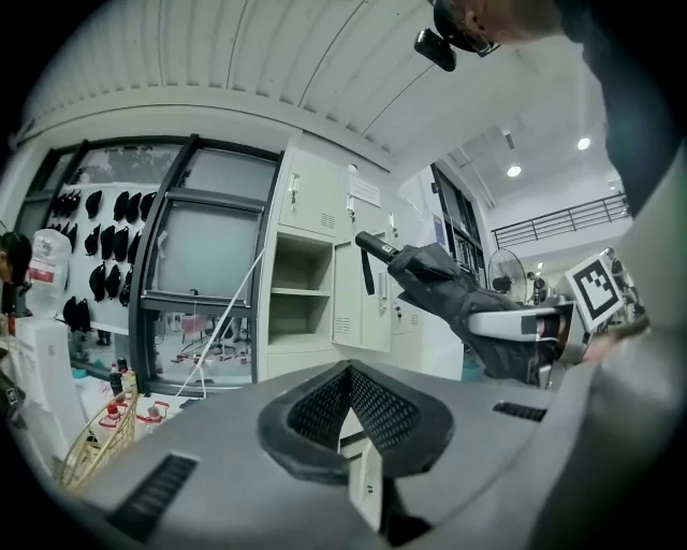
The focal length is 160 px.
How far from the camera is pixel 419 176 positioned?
2151 mm

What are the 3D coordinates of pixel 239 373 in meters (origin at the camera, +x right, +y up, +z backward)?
(-0.988, -0.918, -1.226)

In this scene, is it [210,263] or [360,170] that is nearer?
[210,263]

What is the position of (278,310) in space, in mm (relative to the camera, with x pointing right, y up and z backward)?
(-381, -203, -876)

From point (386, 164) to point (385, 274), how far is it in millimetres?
1761

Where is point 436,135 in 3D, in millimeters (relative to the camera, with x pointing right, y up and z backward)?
(896, 1378, -1172)

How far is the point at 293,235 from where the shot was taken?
614 millimetres

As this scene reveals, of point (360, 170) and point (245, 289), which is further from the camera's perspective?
point (360, 170)

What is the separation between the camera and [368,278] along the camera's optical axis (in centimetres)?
32.3

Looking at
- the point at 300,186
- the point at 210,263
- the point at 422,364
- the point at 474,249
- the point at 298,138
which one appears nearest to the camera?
the point at 300,186

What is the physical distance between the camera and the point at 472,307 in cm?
16.2

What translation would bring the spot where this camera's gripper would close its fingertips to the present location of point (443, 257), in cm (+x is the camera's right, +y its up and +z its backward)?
(12.9, 7.9, -9.4)

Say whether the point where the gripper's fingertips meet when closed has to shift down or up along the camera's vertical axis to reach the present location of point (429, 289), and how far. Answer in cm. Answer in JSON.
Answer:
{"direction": "up", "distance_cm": 3.5}

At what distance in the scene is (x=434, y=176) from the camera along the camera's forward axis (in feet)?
10.549

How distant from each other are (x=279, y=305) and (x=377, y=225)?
0.713m

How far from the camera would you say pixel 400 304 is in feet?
2.787

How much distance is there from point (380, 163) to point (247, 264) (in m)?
1.740

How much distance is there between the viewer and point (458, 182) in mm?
4067

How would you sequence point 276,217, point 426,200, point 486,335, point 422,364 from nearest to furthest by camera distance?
point 486,335 < point 276,217 < point 422,364 < point 426,200

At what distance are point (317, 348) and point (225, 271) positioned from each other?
987mm

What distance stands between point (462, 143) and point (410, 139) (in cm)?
57.7

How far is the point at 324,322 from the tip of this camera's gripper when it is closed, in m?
0.657

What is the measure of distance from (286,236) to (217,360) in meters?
1.427

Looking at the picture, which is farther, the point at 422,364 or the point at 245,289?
the point at 245,289

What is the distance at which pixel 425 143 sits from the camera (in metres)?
1.288

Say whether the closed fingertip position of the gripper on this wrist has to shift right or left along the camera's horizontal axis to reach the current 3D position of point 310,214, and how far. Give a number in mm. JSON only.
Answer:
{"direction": "left", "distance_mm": 155}

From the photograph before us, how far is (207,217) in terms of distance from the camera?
103.6 cm
